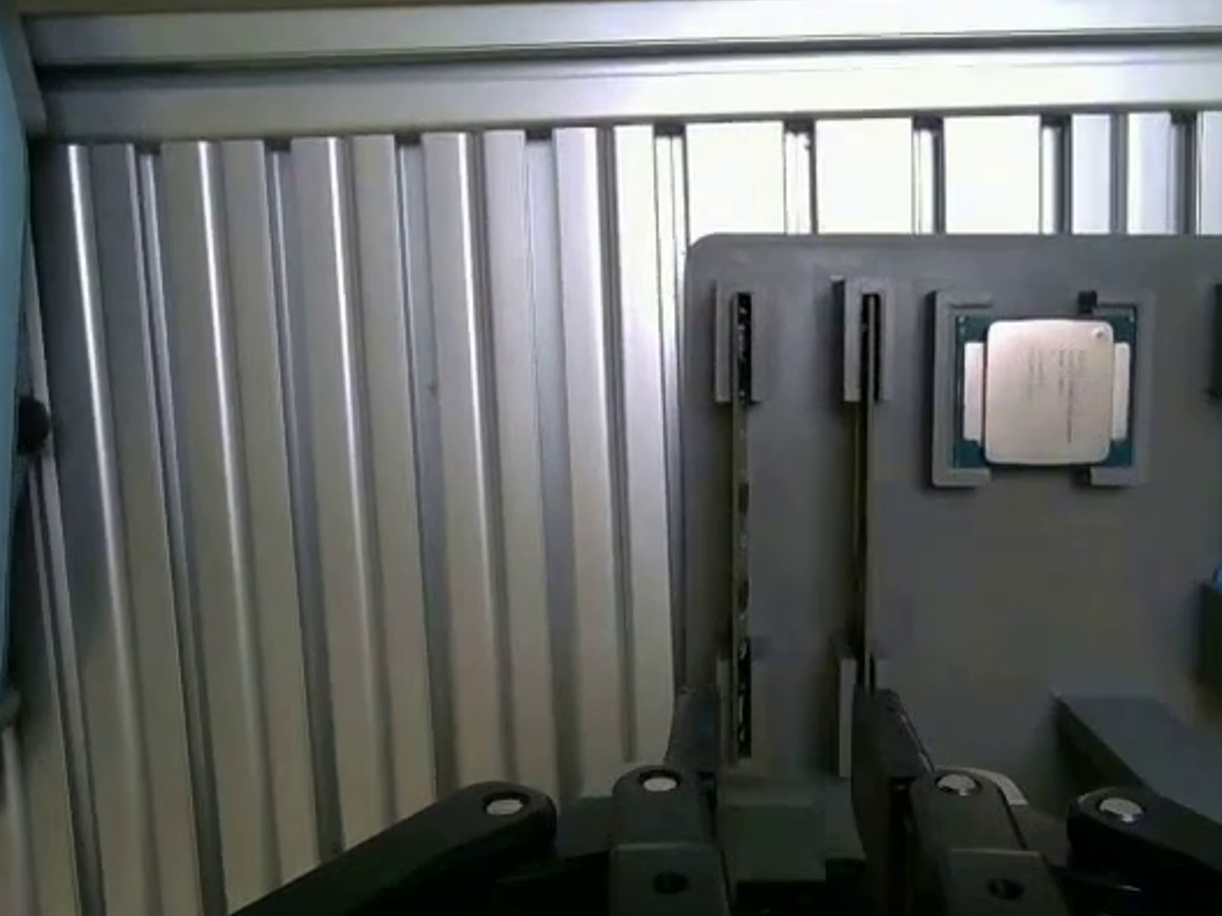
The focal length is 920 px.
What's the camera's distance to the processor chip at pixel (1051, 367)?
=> 26.4 centimetres
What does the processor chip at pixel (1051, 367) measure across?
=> 3.9 centimetres
